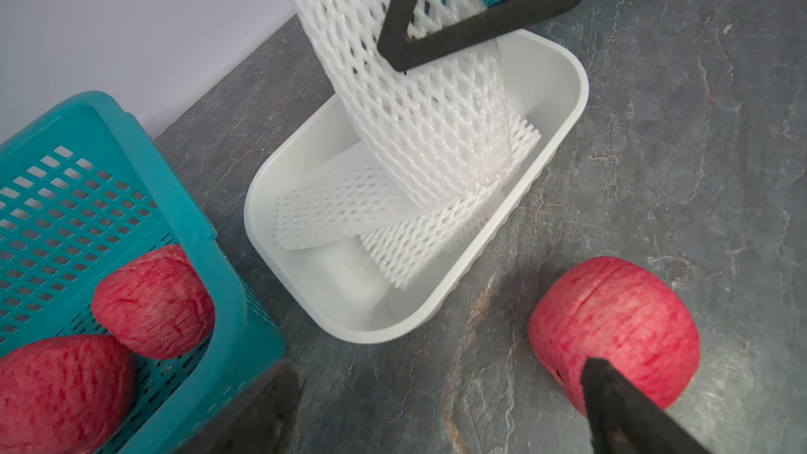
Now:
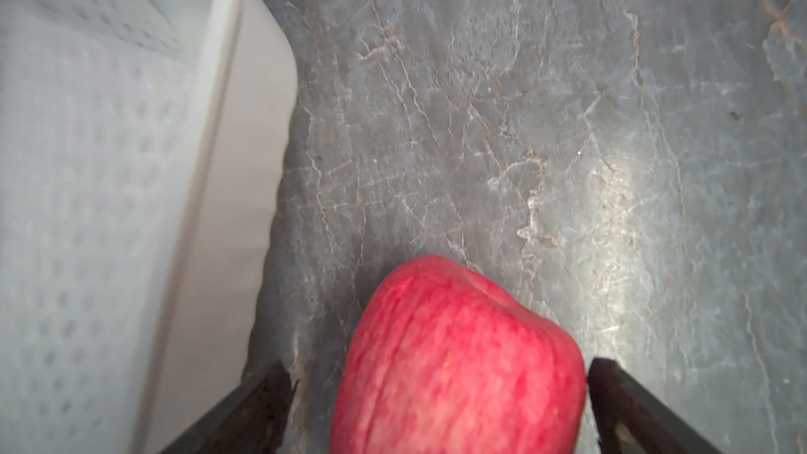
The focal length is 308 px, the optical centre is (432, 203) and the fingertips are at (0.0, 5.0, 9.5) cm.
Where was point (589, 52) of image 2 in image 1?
[746, 218]
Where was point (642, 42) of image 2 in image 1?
[790, 230]
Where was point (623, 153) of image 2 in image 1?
[754, 289]
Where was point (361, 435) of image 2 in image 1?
[579, 301]
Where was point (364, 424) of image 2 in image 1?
[582, 298]
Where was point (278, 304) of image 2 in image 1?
[490, 255]
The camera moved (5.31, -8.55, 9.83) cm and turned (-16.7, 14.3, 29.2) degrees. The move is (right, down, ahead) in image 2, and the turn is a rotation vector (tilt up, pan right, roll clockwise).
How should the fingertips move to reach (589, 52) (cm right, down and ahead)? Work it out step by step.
Match in image 1: (746, 218)
Lens distortion: small, but non-square pixels can throw off triangulation
Estimated depth ~ 14.7 cm
Right of the camera ~ 7.5 cm
Down from the camera ~ -6.8 cm
Offset = (right, down, depth) - fingertips = (7.5, -6.8, 14.7) - (0.0, 5.0, 9.5) = (7.5, -11.8, 5.2) cm
Between the fingers? no
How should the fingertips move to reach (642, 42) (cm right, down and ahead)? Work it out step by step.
Match in image 1: (790, 230)
Lens distortion: small, but non-square pixels can throw off triangulation
Estimated depth ~ 14.6 cm
Right of the camera ~ 10.0 cm
Down from the camera ~ -7.2 cm
Offset = (right, down, depth) - fingertips = (10.0, -7.2, 14.6) - (0.0, 5.0, 9.5) = (10.0, -12.2, 5.1) cm
Between the fingers? no
